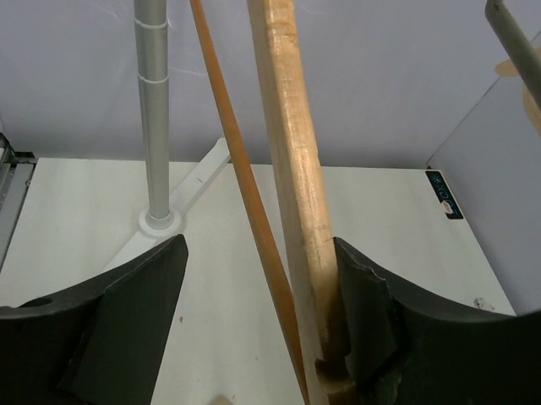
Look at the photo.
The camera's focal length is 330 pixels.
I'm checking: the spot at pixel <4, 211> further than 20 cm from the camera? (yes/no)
yes
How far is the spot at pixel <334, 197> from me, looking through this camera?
Looking through the camera, the spot at pixel <334, 197> is about 55.6 cm away.
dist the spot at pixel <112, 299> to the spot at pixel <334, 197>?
The actual distance between the spot at pixel <112, 299> and the spot at pixel <334, 197> is close to 49.4 cm.
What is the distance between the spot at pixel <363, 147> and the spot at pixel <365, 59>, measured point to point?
The direct distance between the spot at pixel <363, 147> and the spot at pixel <365, 59> works out to 18.5 cm.
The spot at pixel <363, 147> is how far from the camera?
From where the picture was taken, the spot at pixel <363, 147> is about 61.1 cm away.
